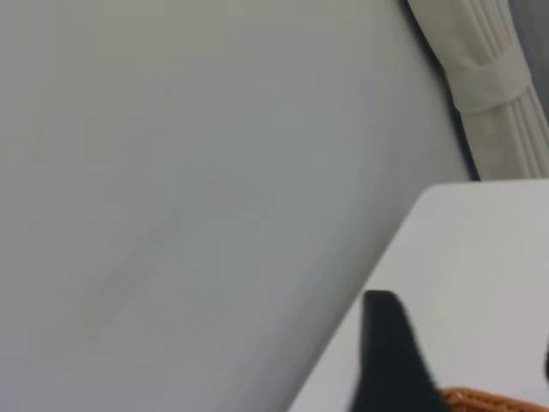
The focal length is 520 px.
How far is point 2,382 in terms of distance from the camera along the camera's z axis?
0.314m

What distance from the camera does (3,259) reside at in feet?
1.034

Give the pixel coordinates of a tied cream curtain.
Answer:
(497, 95)
